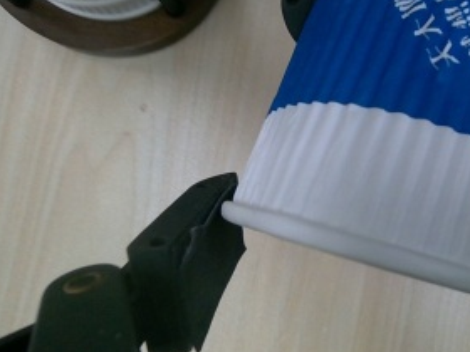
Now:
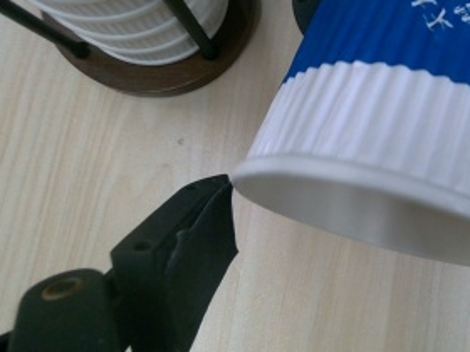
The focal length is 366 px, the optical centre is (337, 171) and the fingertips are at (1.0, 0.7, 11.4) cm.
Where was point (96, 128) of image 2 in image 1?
[45, 89]
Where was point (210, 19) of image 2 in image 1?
out of view
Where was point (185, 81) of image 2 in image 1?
[146, 40]
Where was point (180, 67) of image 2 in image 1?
[140, 25]
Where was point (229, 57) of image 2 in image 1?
[196, 15]
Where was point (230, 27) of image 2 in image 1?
out of view
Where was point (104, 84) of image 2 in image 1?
[52, 40]
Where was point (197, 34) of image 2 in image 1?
out of view
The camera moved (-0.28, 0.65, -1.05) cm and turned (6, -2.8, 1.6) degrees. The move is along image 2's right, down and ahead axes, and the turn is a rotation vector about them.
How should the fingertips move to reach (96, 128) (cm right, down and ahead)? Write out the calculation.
Same point in image 1: (45, 89)
Lens distortion: small
With the camera's turn undone = (45, 89) rotated by (-6, 2.8, -1.6) degrees = (76, 138)
Parallax in x = 76 - 96 = -20 px
Pixels from centre = 76 - 337 = -261 px
Depth = (focal length * move right - pixels from centre * move ahead) / parallax = (366 * (-0.28) - (-261) * (-1.05)) / (-20) = (-102.48 - 274.05) / (-20) = -376.53 / (-20) = 18.8 cm
Right of the camera = (x - centre x) * depth / focal length = (96 - 337) * 18.8 / 366 = -12.4 cm
Down from the camera = (y - centre y) * depth / focal length = (128 - 171) * 18.8 / 366 = -2.2 cm
Offset = (right, down, depth) - fingertips = (-12.4, -2.2, 18.8) - (1.0, 0.7, 11.4) = (-13.4, -2.9, 7.4) cm
Is that point where the fingertips would close? no
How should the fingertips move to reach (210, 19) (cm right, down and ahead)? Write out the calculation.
Same point in image 1: out of view, so can't triangulate
Estimated depth ≈ 17.5 cm
Right of the camera = (x - centre x) * depth / focal length = (210 - 337) * 17.5 / 366 = -6.1 cm
Down from the camera = (y - centre y) * depth / focal length = (19 - 171) * 17.5 / 366 = -7.3 cm
Offset = (right, down, depth) - fingertips = (-6.1, -7.3, 17.5) - (1.0, 0.7, 11.4) = (-7.1, -8.0, 6.1) cm
Is that point where the fingertips would close? no
